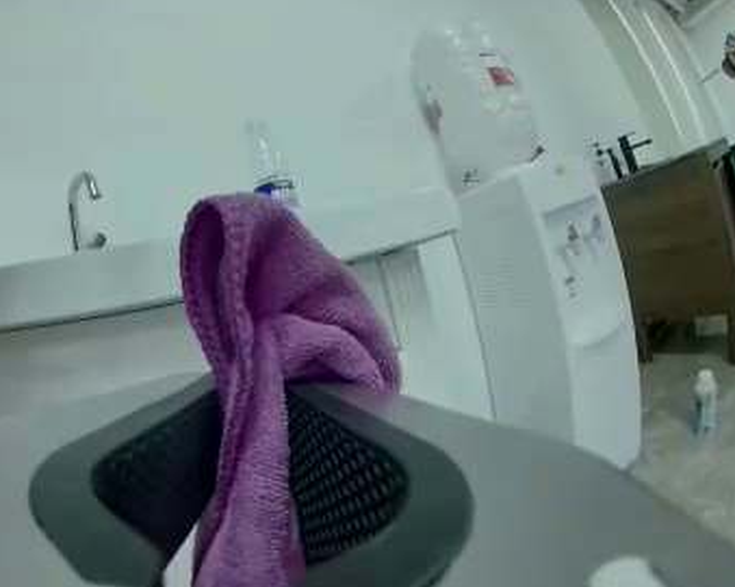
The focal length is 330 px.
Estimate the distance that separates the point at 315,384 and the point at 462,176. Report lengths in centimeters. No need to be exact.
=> 95 centimeters
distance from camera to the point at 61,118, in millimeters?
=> 512 millimeters
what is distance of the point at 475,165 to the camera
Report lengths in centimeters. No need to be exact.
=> 86 centimeters
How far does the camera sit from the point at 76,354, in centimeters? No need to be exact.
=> 21 centimeters
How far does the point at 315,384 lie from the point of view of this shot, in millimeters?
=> 99 millimeters
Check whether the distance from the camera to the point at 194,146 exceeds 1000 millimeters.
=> no
